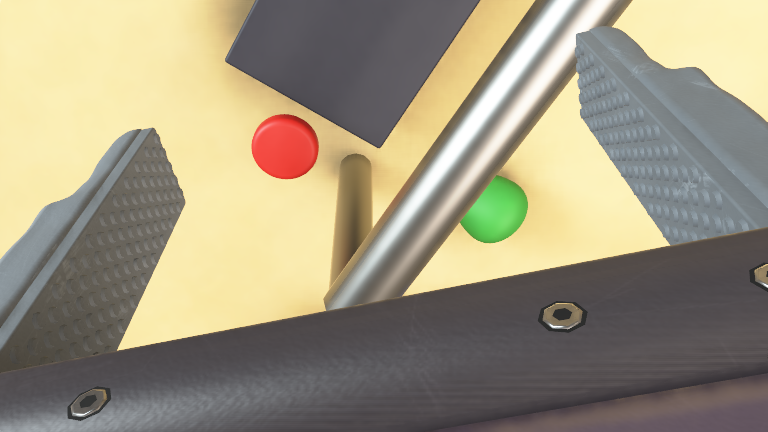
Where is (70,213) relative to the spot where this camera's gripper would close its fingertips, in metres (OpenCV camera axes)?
(-0.061, 0.024, -0.040)

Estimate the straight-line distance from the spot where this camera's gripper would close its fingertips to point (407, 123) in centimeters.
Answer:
30.5

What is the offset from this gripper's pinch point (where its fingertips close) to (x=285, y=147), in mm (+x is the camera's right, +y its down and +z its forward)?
(-54, -16, 225)

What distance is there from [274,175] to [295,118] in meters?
0.038

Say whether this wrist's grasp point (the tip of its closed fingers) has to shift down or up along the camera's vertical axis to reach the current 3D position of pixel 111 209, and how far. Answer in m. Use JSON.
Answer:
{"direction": "down", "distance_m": 0.024}

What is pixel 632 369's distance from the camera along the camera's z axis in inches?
2.40

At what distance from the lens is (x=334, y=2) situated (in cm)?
39.5

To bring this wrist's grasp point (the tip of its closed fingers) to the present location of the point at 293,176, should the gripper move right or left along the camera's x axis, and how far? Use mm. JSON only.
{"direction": "left", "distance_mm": 51}

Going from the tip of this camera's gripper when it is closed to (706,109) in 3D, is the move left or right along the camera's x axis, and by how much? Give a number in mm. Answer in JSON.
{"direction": "right", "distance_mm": 61}

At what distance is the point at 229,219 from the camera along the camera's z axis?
0.522 m

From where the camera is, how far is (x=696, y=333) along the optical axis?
6.3cm

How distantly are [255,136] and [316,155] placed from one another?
0.037 metres

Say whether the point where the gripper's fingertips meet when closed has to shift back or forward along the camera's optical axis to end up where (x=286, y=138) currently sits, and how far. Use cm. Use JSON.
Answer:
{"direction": "forward", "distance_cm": 22.2}

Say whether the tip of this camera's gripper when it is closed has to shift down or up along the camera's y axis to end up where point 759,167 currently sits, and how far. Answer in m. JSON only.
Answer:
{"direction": "down", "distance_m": 0.018}

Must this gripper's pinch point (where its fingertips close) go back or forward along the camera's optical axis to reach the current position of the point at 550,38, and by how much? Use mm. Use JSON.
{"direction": "forward", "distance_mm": 88}

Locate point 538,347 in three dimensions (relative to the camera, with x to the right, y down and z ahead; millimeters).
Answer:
(15, 13, 66)

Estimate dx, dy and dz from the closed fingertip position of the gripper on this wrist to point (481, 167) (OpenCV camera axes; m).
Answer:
(0.046, 0.004, 0.115)

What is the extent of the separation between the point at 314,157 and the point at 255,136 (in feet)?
0.120

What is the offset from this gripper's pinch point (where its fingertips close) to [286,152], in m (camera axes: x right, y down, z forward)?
(-0.054, -0.013, 0.227)

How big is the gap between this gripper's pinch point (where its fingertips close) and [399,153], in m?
0.314
